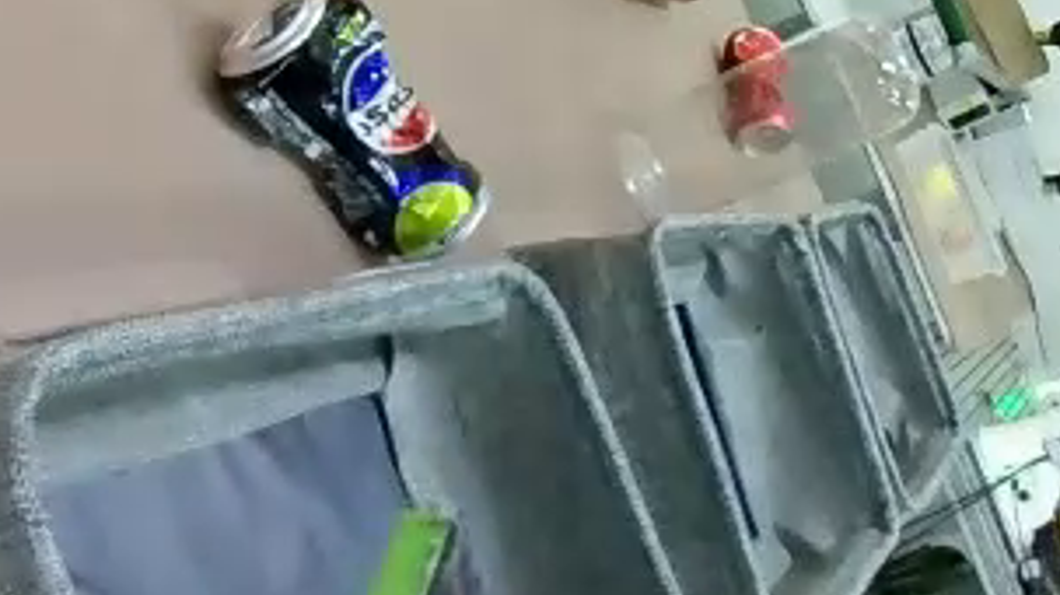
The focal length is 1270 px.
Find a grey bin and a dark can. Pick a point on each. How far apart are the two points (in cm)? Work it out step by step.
Grey bin: pixel (778, 386), depth ≈ 82.8 cm
Dark can: pixel (306, 78), depth ≈ 50.9 cm
Gap across the image ≈ 29.5 cm
Depth gap = 82.8 − 50.9 = 31.9 cm
Straight-line distance = √(gap across the image² + depth gap²) = √(29.5² + 31.9²) = 43.4 cm
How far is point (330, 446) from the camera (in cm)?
47.4
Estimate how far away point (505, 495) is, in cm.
52.8
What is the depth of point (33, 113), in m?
0.414
